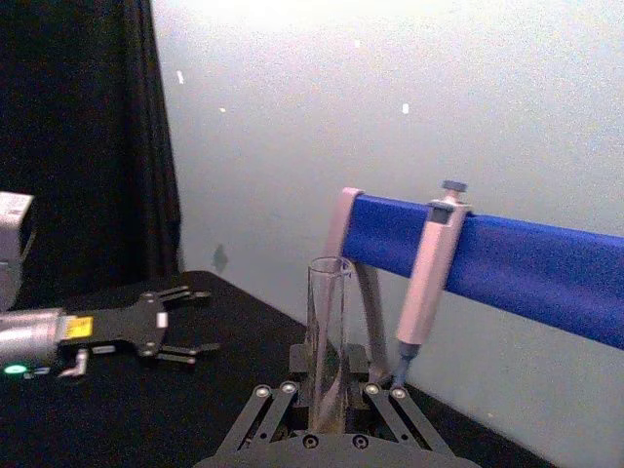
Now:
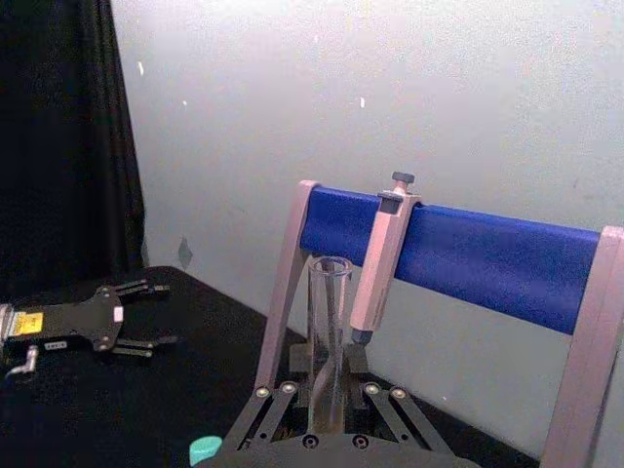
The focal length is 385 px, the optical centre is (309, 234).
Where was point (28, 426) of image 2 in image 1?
[76, 426]
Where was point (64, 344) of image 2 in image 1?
[112, 349]
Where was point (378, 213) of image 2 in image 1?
[429, 222]
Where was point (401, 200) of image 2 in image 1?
[452, 209]
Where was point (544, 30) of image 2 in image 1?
[609, 28]
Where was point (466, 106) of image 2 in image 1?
[517, 111]
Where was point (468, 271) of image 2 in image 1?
[525, 285]
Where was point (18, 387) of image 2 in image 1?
[67, 389]
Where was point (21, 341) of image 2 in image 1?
[72, 345]
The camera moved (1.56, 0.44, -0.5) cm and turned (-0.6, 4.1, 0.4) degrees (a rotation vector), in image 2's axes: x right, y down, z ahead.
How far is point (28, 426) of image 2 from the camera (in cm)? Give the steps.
Same point in image 1: (76, 426)
Lens distortion: small
Without the rotation = (76, 426) rotated by (0.6, -4.1, -0.4) degrees = (39, 432)
Shift in x = 39 - 28 = 11 px
Pixels from centre = 39 - 309 = -270 px
Depth = (focal length * move right - pixels from centre * move ahead) / shift = (385 * 1.56 - (-270) * (-0.5)) / 11 = (600.6 - 135) / 11 = 465.6 / 11 = 42.3 cm
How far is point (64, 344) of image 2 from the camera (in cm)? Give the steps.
Same point in image 1: (112, 349)
Lens distortion: small
Without the rotation = (112, 349) rotated by (0.6, -4.1, -0.4) degrees = (77, 351)
Shift in x = 77 - 64 = 13 px
Pixels from centre = 77 - 309 = -232 px
Depth = (focal length * move right - pixels from centre * move ahead) / shift = (385 * 1.56 - (-232) * (-0.5)) / 13 = (600.6 - 116) / 13 = 484.6 / 13 = 37.3 cm
